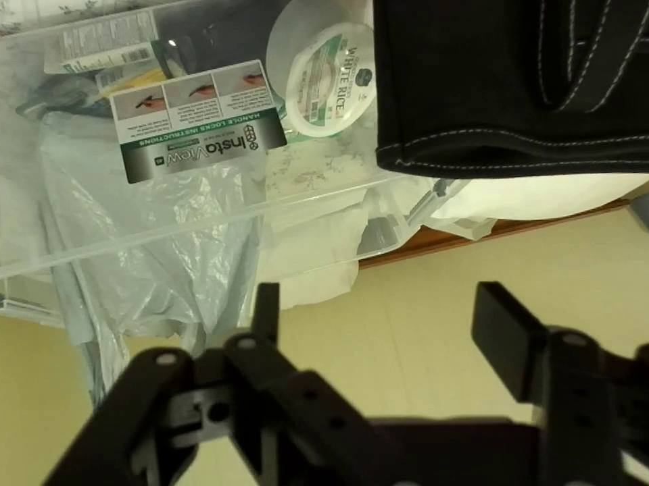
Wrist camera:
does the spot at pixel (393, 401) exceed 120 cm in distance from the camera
Yes

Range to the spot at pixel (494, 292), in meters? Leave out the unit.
0.157

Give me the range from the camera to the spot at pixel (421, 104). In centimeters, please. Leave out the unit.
33.3

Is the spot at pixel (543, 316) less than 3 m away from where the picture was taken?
Yes

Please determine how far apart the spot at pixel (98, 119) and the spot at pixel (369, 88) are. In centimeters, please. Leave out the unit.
33.4

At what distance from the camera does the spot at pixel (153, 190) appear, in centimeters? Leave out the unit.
61.9

